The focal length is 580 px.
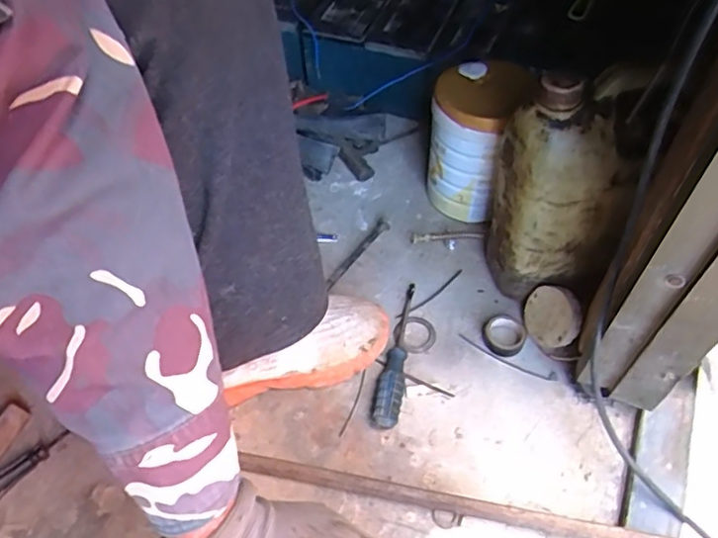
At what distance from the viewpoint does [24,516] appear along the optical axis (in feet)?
1.916

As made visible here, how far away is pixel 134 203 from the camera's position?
288 millimetres

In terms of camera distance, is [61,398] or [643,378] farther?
[643,378]

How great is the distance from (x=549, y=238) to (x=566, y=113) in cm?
13.7

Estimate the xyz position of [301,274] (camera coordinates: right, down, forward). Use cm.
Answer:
(-5.3, 0.5, 52.4)

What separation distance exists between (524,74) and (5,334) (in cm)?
60.4

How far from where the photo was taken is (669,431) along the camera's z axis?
0.580 meters

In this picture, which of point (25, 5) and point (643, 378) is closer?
point (25, 5)

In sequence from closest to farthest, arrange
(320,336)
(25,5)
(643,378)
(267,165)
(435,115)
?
1. (25,5)
2. (267,165)
3. (643,378)
4. (320,336)
5. (435,115)

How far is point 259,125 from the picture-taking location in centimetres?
41.4

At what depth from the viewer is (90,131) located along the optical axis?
280mm

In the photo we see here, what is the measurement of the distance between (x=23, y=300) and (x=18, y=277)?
13 mm

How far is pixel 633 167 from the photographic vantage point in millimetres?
542

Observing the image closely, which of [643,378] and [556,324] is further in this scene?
[556,324]

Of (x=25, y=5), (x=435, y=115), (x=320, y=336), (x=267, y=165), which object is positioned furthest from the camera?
(x=435, y=115)

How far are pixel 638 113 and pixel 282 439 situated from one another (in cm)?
47.2

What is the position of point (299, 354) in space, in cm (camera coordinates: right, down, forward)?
(-6.3, 9.1, 61.1)

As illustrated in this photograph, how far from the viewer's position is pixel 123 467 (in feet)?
0.993

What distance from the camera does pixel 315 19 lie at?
2.753 feet

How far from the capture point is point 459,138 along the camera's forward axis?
2.246ft

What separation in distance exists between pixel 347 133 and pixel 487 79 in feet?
0.785

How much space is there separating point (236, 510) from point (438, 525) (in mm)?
298

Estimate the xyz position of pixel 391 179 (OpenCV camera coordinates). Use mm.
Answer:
(47, -131, 845)
